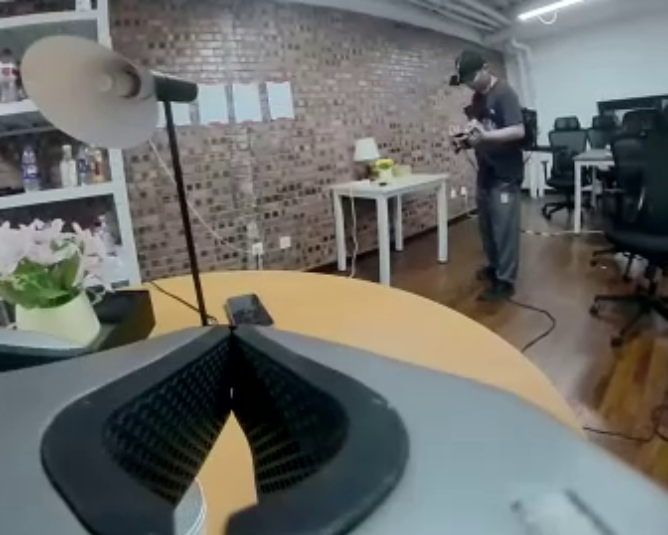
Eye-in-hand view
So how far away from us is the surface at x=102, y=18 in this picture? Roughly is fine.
0.7 m
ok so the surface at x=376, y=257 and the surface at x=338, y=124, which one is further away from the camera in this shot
the surface at x=376, y=257
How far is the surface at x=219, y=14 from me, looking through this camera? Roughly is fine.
1.5 m
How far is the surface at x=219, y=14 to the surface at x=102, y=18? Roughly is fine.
1.1 m
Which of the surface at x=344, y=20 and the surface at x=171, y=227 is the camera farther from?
the surface at x=344, y=20
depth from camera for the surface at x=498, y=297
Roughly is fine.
2.1 m
